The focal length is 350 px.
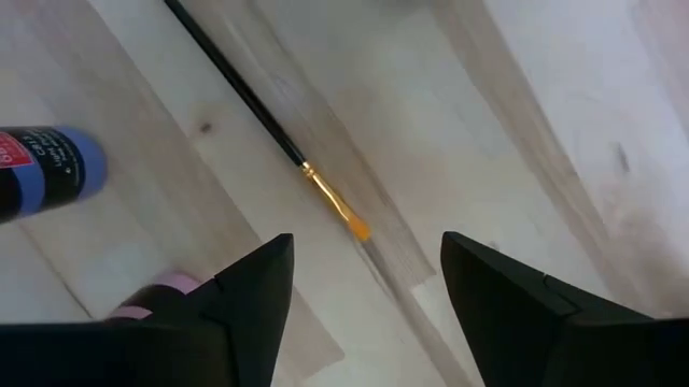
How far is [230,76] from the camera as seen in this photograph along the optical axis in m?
0.144

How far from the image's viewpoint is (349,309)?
164mm

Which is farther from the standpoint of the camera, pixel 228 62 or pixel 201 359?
pixel 228 62

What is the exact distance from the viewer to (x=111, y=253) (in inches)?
6.39

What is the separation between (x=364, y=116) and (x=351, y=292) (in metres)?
0.081

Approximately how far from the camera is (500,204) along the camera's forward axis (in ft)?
0.499

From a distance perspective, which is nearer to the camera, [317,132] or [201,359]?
[201,359]

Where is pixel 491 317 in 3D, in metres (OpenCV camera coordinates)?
(0.033, 0.028, 0.076)

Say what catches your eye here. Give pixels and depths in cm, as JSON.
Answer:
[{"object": "blue bottle", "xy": [48, 167], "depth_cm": 12.4}]

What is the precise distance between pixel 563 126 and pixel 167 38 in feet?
0.555

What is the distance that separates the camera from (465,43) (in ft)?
0.458

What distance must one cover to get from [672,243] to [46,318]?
11.64 inches

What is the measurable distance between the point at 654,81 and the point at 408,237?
11.8 centimetres

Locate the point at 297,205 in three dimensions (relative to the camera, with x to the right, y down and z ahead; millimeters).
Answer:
(-20, 7, 155)

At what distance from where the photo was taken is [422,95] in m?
0.144

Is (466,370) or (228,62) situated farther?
(466,370)

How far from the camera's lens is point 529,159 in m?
0.148

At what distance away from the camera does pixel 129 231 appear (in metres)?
0.160
